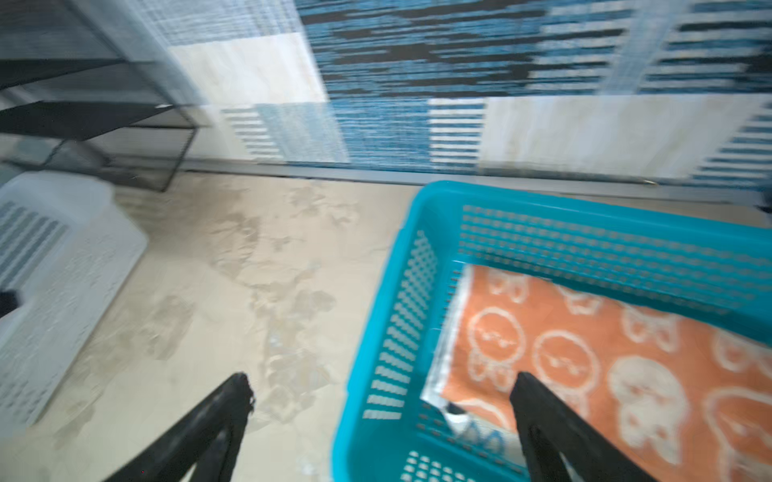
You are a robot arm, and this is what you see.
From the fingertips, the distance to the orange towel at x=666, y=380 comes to 27 centimetres.
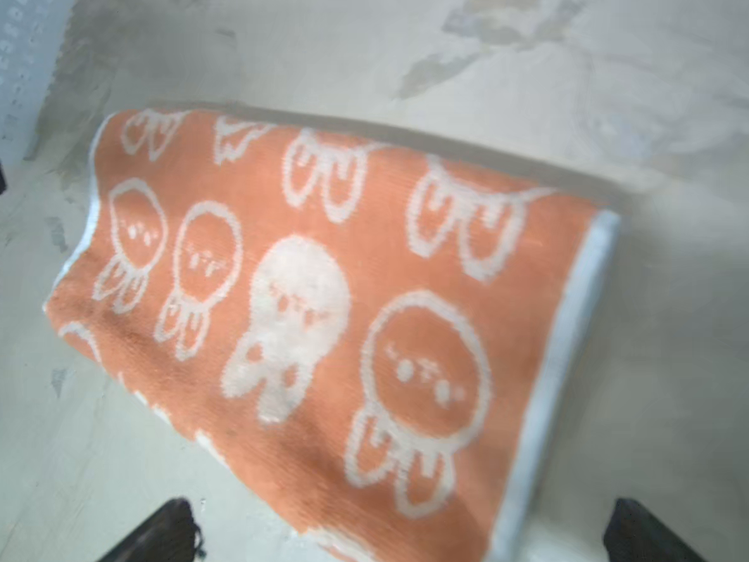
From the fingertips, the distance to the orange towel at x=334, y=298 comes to 8 centimetres.
